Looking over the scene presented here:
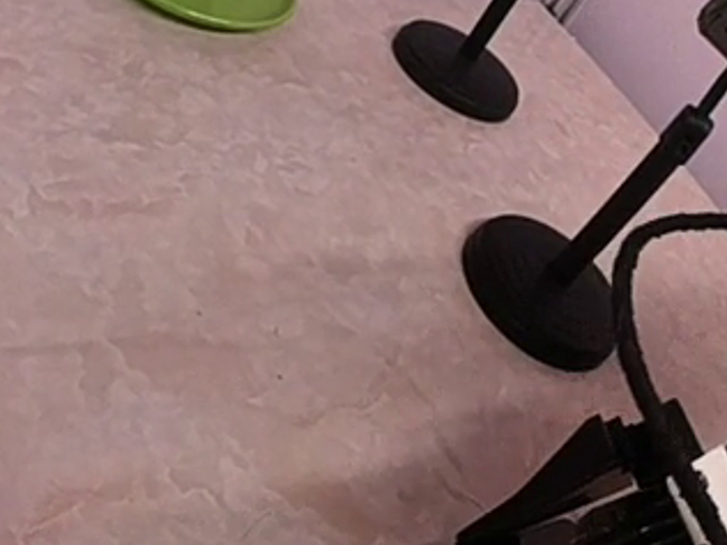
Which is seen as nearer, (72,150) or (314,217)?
(72,150)

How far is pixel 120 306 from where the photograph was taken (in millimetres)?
335

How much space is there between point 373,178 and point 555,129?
0.25m

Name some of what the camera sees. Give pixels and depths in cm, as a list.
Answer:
- phone stand (638, 187): 43.0 cm

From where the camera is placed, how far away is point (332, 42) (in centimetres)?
58.2

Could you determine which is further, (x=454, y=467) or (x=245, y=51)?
(x=245, y=51)

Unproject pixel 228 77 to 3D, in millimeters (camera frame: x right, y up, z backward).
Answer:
(-83, 121, -488)

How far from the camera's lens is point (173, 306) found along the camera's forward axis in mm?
351

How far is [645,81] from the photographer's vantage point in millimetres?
888

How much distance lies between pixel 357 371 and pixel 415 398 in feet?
0.10

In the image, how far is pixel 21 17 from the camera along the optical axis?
42.8 cm

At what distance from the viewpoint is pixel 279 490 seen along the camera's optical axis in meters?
0.32

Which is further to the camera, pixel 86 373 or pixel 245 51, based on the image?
pixel 245 51

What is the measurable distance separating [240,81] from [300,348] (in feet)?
0.66

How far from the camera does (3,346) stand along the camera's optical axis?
0.29 meters

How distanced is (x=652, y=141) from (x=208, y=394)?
597 millimetres

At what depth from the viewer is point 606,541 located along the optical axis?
206mm

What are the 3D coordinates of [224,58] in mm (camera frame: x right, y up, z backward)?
(-89, 136, -502)
